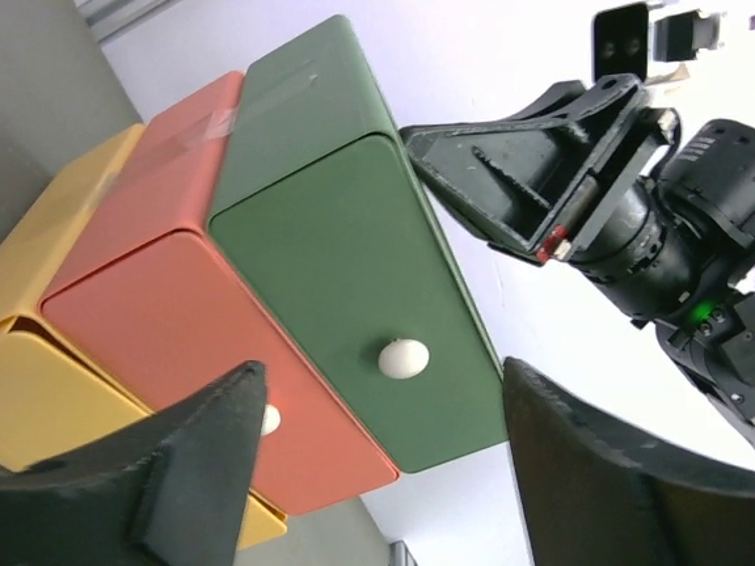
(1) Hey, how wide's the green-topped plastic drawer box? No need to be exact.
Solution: Somewhere near 0.07 m.
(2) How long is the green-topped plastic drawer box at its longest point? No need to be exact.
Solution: Around 0.25 m long.
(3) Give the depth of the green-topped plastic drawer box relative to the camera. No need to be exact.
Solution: Roughly 0.18 m from the viewpoint.
